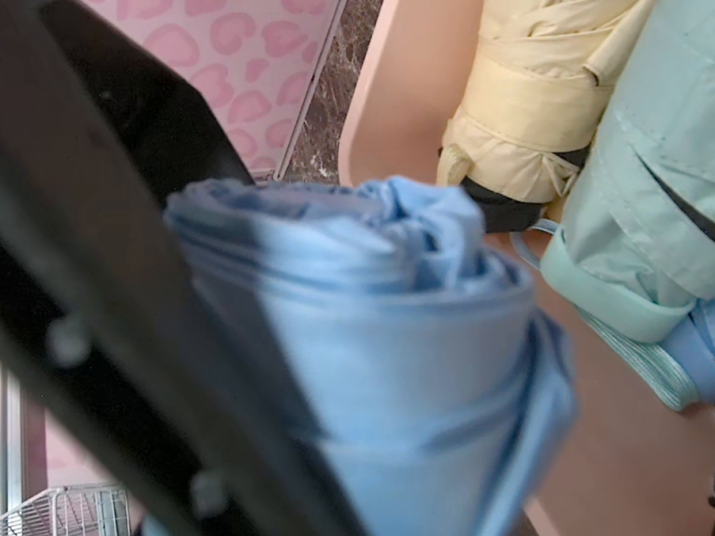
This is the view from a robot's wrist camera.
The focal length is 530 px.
As the crow flies, the surface at <557, 143> to the surface at <595, 42> is 0.043 m.
The range from the camera to the surface at <483, 99> is 0.240 m.
Given the surface at <596, 340> and the surface at <690, 511>, the farther one from the lens is the surface at <596, 340>.
Looking through the camera, the surface at <595, 42> is about 0.206 m away.
Measured from the camera, the surface at <557, 143> is 0.238 m away.
From where the picture was taken, the surface at <370, 55> is about 0.260 m away.
As the crow flies, the surface at <690, 511> to the surface at <370, 55> is 0.218 m.
From the surface at <483, 99> to the surface at <592, 88> it is 0.043 m.
